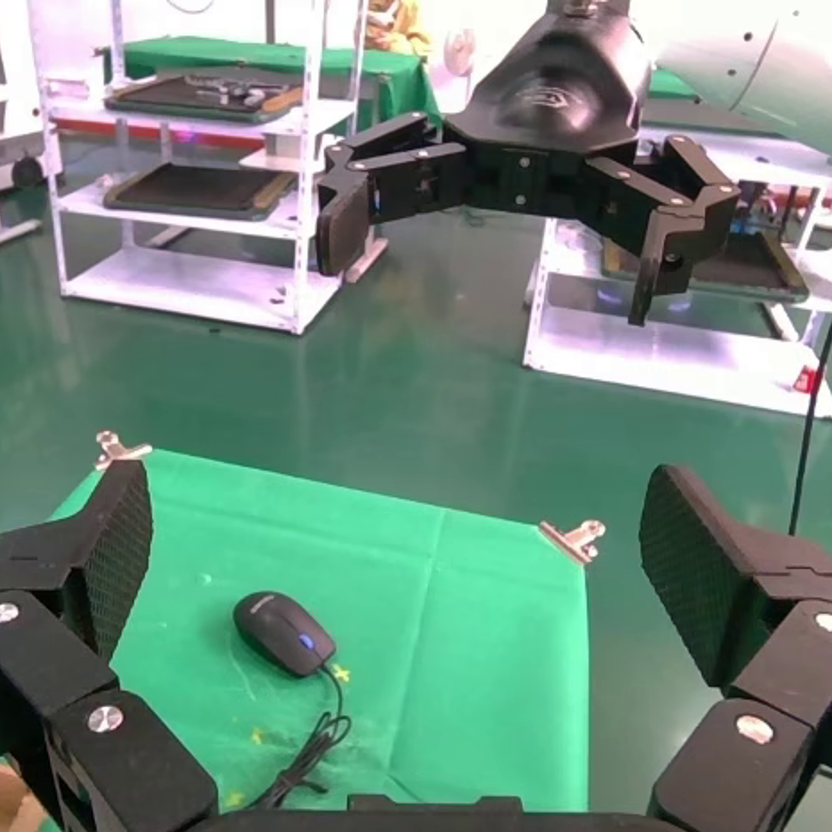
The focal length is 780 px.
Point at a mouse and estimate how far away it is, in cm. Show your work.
Pixel: (281, 630)
Opposite edges: (246, 596), (318, 668)
Apparent size = √((318 - 246)² + (668 - 596)²) = 102 px
Physical size ≈ 9.8 cm
Depth = focal length · physical size / apparent size = 780 · 9.8 / 102 = 74.9 cm
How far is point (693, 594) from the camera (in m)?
0.134
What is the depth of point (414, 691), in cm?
69.3
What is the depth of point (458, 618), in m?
0.770
